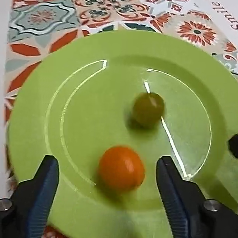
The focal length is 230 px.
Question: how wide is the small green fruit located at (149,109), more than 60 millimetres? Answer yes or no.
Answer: No.

